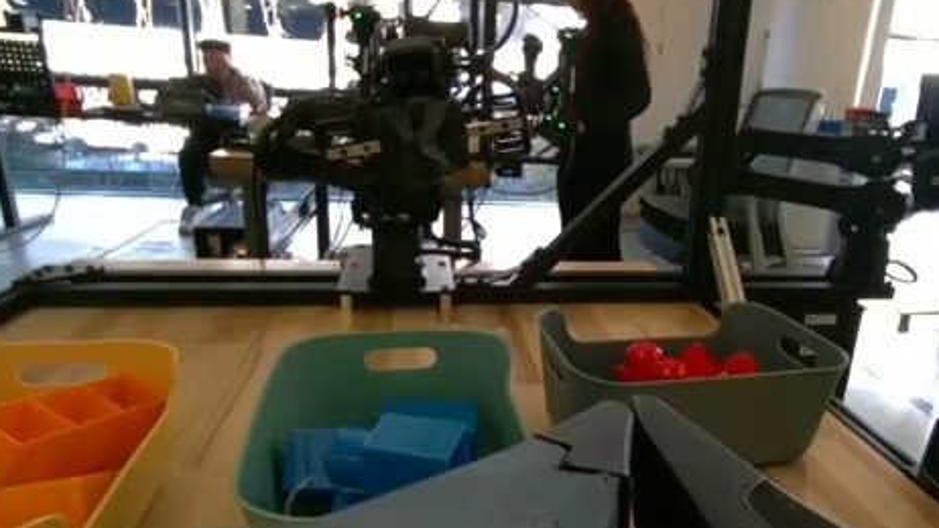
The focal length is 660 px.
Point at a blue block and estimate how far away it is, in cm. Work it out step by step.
Pixel: (411, 447)
Opposite edges: (362, 455), (458, 455)
Size in the image = 458 - 362 = 96 px
Actual size ~ 4.8 cm
Depth = focal length * actual size / size in the image = 660 * 4.8 / 96 = 33.0 cm
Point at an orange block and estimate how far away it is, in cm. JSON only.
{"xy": [64, 498], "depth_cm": 31.4}
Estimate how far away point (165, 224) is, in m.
3.603
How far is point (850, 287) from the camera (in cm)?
88.5
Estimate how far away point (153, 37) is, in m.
3.402
